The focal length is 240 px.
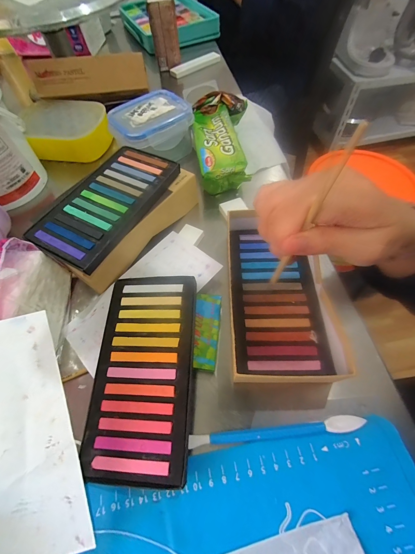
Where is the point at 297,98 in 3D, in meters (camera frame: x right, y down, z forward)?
(0.460, -0.908, 1.240)

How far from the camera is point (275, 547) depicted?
0.527 feet

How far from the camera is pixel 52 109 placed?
379 mm

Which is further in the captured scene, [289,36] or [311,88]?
[311,88]

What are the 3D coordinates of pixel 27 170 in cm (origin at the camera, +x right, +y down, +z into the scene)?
(-23.7, -14.0, 32.1)

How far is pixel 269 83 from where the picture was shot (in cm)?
114.5

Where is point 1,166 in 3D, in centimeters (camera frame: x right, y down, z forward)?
(-24.7, -13.3, 29.2)

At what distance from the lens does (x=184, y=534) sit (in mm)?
167

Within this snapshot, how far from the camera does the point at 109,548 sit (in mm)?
164

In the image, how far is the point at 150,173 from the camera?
0.269m

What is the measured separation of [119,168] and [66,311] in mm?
167

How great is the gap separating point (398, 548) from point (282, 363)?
12.8cm

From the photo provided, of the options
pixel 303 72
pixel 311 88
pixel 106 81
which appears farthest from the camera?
pixel 311 88

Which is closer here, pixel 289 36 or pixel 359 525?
pixel 359 525

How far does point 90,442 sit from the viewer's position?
184 mm

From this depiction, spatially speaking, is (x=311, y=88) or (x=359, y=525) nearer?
(x=359, y=525)

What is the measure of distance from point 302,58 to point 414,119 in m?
0.931

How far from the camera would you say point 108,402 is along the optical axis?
19.5 centimetres

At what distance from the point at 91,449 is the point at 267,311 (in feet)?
0.588

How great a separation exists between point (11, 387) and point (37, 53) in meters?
0.777

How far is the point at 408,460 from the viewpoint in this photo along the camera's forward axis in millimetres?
180

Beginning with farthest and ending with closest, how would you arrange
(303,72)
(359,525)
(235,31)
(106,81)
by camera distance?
(303,72) → (235,31) → (106,81) → (359,525)

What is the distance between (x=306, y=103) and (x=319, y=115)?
17.3 centimetres
